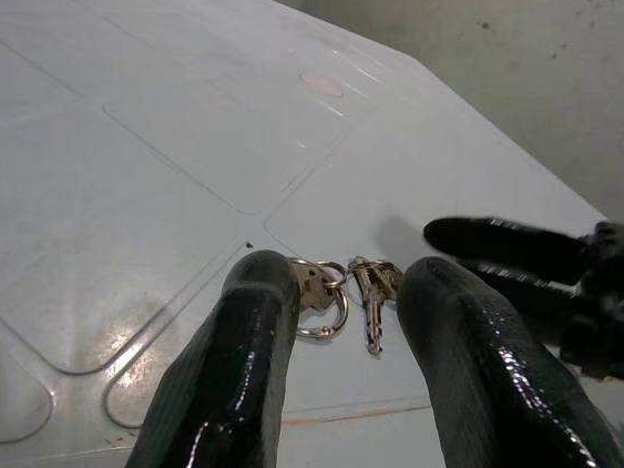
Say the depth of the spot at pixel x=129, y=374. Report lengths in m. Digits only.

0.131

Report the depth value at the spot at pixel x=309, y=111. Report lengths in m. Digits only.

0.387

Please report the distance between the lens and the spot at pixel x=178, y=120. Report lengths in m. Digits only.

0.272

